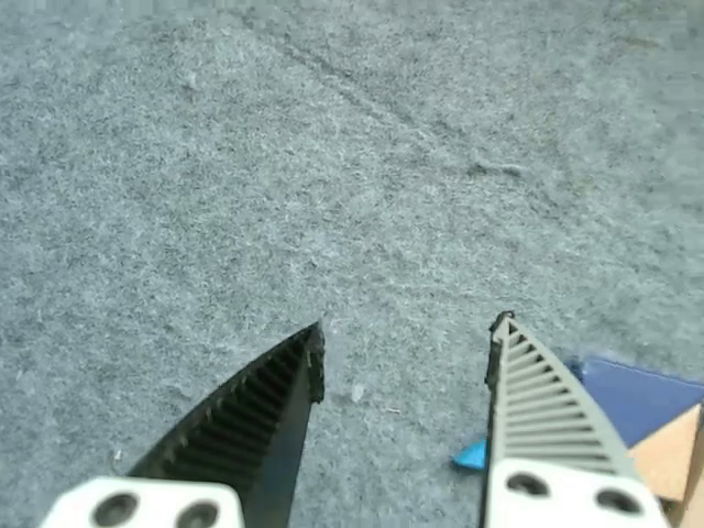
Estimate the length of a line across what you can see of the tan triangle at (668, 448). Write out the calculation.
True size: about 1.9 cm
Opposite edges: (639, 443), (691, 453)
Size in pixels = sqrt((691 - 639)^2 + (453 - 443)^2) = 53 px
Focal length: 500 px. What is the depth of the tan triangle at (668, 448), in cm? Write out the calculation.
Distance from the camera = focal length * true size / size in pixels = 500 * 1.9 / 53 = 17.9 cm
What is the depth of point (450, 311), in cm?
18.0
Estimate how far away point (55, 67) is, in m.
0.186
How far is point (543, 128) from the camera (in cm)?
19.1
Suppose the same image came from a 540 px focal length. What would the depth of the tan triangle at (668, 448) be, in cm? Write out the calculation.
Distance from the camera = focal length * true size / size in pixels = 540 * 1.9 / 53 = 19.4 cm
